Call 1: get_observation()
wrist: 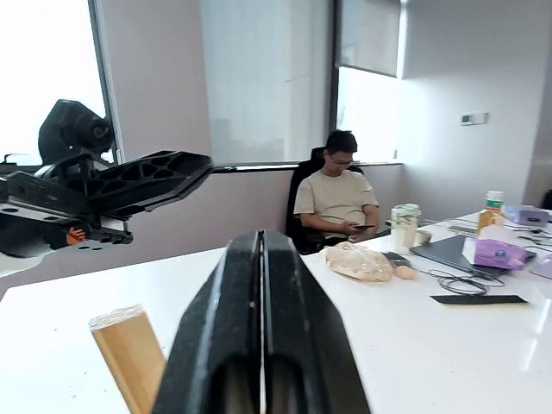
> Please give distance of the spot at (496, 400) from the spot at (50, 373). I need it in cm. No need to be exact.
66 cm
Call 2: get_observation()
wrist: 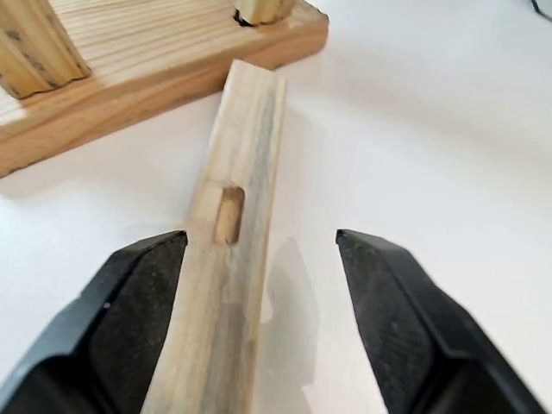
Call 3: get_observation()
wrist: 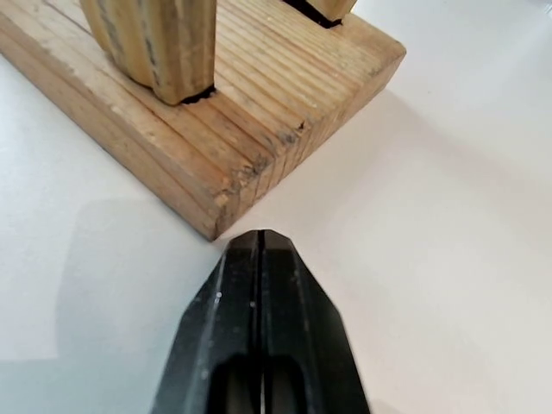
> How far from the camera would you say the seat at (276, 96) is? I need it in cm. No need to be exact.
10 cm
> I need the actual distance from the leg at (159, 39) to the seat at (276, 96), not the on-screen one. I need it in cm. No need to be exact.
5 cm
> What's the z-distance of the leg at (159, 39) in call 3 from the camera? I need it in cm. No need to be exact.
7 cm
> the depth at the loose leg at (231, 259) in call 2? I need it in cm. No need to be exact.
11 cm
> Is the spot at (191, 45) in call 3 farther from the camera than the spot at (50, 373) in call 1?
no
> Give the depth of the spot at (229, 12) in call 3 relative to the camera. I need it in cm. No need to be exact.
13 cm
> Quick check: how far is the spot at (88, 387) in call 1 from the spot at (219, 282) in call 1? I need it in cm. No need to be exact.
46 cm
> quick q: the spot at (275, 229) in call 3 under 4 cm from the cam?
no
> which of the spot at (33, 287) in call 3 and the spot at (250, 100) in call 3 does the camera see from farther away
the spot at (250, 100) in call 3
